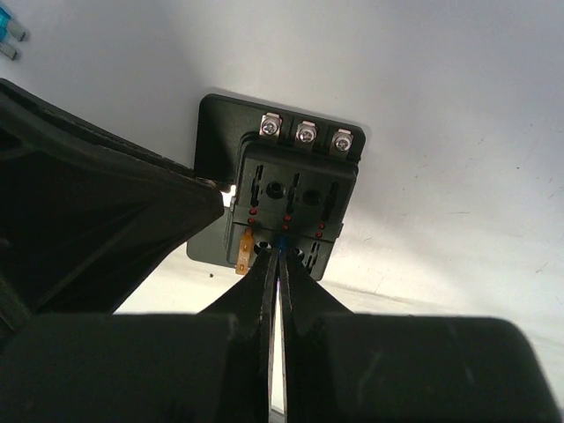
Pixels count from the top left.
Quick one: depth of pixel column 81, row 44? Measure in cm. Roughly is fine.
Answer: 14cm
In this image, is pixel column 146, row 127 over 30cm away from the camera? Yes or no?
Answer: no
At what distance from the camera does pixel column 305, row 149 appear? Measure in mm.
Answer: 147mm
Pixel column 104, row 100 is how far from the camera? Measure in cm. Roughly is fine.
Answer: 15cm
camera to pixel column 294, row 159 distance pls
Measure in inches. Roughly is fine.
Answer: 6in
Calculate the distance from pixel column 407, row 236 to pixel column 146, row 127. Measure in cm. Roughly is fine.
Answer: 14cm
